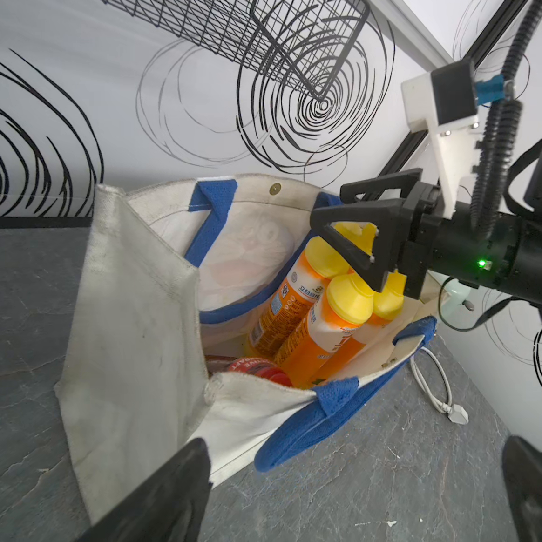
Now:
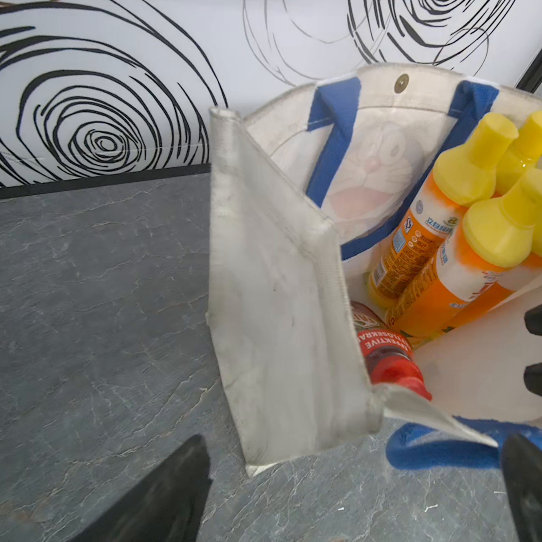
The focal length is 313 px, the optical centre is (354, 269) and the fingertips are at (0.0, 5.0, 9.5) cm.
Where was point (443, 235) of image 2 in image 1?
[312, 300]
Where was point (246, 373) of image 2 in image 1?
[104, 441]
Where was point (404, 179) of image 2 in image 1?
[278, 256]
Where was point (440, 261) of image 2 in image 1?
[310, 320]
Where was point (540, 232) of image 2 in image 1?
[378, 299]
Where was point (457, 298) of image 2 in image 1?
[323, 350]
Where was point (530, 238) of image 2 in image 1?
[371, 303]
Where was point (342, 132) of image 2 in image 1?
[217, 216]
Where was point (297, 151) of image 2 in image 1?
[177, 225]
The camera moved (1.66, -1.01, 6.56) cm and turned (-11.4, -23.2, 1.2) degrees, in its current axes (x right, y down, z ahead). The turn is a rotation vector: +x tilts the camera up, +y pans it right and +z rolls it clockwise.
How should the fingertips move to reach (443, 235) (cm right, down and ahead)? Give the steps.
Same point in image 1: (312, 300)
Lens distortion: small
Without the rotation = (312, 300) rotated by (11.4, 23.2, -1.2) degrees = (442, 236)
Shift in x = 442 - 443 = -1 px, too small to triangulate
Depth by eye ~ 28.6 cm
Right of the camera ~ 8.1 cm
Down from the camera ~ -2.9 cm
From the fingertips = (right, down, depth) - fingertips = (8.1, -2.9, 28.6) - (0.0, 5.0, 9.5) = (8.1, -7.9, 19.1) cm
Between the fingers? no
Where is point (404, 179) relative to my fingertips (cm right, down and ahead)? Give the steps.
Same point in image 1: (278, 256)
Lens distortion: small, but non-square pixels can throw off triangulation
Depth by eye ~ 31.4 cm
Right of the camera ~ 5.0 cm
Down from the camera ~ -8.4 cm
From the fingertips = (right, down, depth) - fingertips = (5.0, -8.4, 31.4) - (0.0, 5.0, 9.5) = (5.0, -13.4, 21.9) cm
Between the fingers? no
